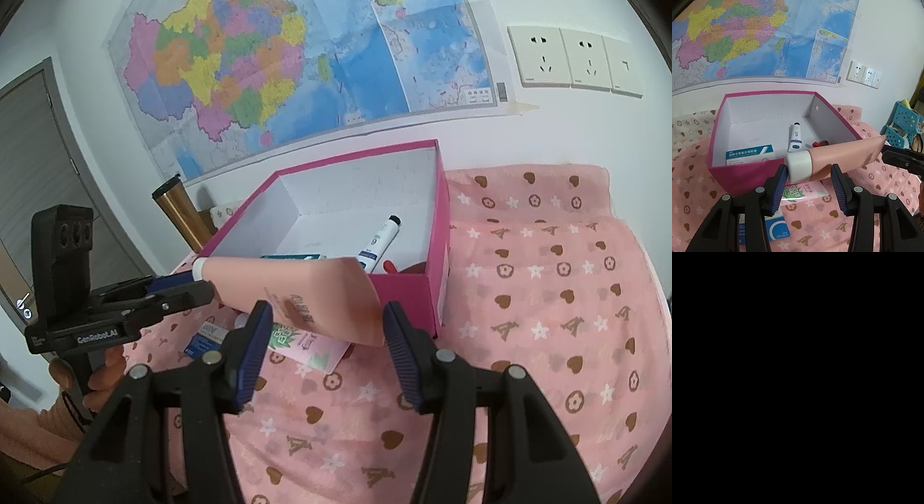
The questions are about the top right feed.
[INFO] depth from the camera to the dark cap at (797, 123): 366 mm
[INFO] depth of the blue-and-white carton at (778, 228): 134 mm
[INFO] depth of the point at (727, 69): 279 mm
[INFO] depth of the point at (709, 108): 312 mm
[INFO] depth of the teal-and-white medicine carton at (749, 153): 253 mm
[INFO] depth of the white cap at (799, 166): 109 mm
